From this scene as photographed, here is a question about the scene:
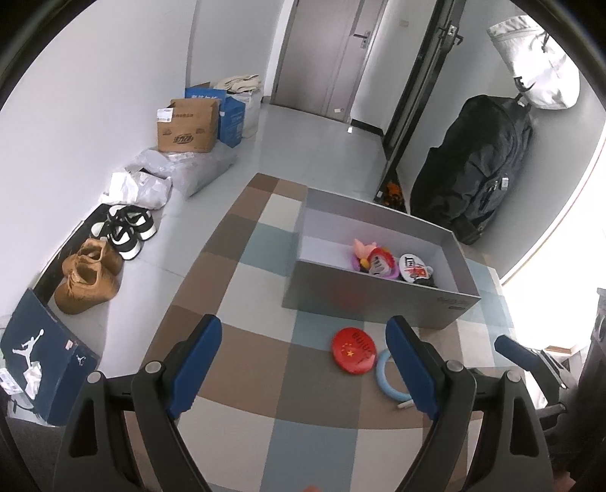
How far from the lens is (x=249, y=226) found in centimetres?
24.6

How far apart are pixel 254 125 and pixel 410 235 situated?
4.931 ft

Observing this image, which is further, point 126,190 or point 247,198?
point 126,190

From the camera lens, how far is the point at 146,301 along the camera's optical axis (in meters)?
0.558

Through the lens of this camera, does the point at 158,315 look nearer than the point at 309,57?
Yes

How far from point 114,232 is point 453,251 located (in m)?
0.867

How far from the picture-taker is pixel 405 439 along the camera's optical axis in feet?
0.432

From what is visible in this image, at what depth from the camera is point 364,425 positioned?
139 mm

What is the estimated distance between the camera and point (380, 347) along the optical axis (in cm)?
18.9

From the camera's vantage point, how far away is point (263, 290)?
0.656 feet

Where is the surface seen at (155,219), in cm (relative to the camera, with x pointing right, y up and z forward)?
(-55.6, 14.8, 75.4)

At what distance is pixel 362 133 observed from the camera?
6.661 feet

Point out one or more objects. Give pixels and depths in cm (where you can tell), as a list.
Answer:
- round white badge (413, 267): 24.1 cm
- floor stand shoes (91, 273)
- light blue bracelet (388, 375)
- grey box (364, 299): 17.7 cm
- red round disc (354, 350): 17.5 cm
- blue shoebox (42, 363)

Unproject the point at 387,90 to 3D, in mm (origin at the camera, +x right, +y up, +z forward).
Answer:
(826, 1629, 1727)

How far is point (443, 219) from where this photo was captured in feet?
1.613

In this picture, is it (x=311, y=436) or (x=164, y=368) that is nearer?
(x=164, y=368)

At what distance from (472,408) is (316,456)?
12.4 cm

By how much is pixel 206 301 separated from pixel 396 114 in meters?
2.236
